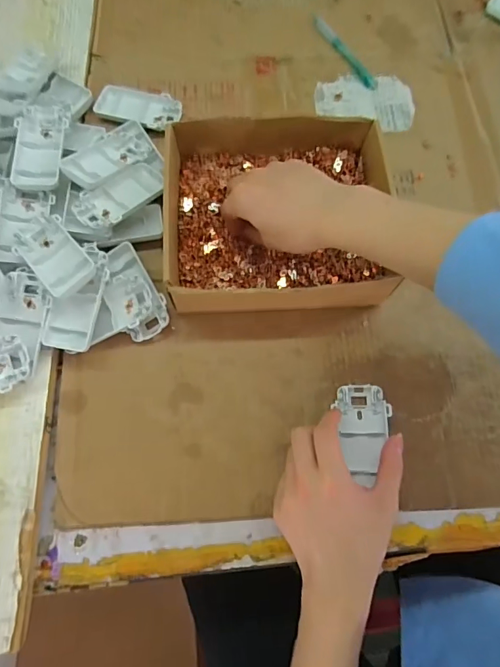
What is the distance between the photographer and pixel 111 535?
0.38 m

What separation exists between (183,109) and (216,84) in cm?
5.5

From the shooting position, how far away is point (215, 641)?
54.9cm

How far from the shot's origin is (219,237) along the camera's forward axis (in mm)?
441

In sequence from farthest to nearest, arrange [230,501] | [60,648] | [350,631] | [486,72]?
[60,648], [486,72], [230,501], [350,631]

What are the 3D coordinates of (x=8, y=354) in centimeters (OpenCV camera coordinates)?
(-21.6, 1.9, 38.9)

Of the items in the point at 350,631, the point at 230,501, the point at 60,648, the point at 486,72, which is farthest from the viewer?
the point at 60,648

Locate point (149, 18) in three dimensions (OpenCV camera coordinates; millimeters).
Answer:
(-128, -402, 556)

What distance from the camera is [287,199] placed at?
0.34 meters

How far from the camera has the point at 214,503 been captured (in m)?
0.39

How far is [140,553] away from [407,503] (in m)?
0.24

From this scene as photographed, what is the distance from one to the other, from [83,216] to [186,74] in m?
0.24

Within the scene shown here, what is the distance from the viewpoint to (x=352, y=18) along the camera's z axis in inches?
21.72

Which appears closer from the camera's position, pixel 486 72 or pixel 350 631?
pixel 350 631

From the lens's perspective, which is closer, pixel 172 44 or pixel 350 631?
pixel 350 631

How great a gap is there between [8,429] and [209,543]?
8.00 inches

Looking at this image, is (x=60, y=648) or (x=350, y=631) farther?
(x=60, y=648)

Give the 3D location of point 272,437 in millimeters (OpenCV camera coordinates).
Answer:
(21, 96, 403)

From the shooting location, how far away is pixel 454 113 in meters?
0.50

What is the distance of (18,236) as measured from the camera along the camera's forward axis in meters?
0.41

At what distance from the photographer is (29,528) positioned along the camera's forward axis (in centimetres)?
36.1

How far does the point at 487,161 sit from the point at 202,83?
0.34 m

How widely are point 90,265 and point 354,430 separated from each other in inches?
11.21
